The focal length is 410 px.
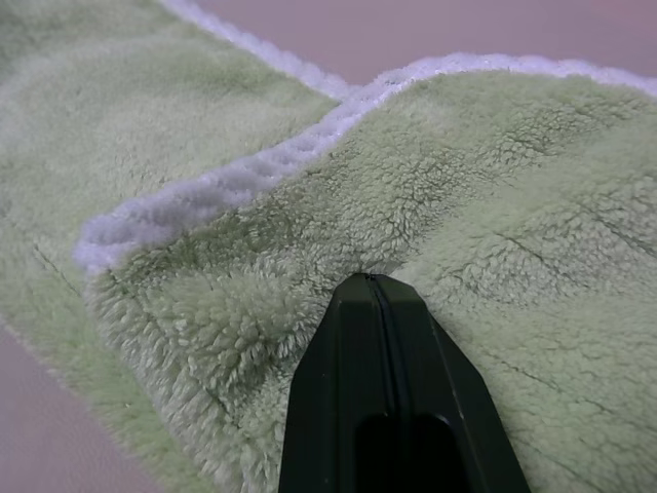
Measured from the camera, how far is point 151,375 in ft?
0.23

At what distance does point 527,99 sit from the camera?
103mm

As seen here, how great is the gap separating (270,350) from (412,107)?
0.07m

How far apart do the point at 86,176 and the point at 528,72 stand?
0.390 feet

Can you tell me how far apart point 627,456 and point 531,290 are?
0.107 feet

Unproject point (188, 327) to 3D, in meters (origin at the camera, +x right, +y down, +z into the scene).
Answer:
(-0.025, 0.015, 0.074)

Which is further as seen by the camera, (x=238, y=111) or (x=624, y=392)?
(x=238, y=111)

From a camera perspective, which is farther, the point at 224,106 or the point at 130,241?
the point at 224,106

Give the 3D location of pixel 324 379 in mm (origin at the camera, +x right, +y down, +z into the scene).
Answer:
(0, 20, 62)

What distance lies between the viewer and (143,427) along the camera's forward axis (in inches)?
2.92

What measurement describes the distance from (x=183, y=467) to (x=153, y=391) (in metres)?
0.01

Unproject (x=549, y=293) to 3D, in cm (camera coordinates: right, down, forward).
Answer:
(4.8, 1.0, 8.5)

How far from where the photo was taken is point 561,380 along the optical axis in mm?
74

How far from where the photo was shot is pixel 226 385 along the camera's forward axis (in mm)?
73

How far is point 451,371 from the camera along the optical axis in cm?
6.4

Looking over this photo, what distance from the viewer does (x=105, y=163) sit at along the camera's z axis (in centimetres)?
10.8

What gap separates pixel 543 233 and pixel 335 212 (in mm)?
47

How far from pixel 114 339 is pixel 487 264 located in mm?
77

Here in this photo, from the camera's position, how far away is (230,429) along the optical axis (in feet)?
0.23

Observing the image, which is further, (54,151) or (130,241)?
(54,151)

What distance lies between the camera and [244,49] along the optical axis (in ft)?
0.44
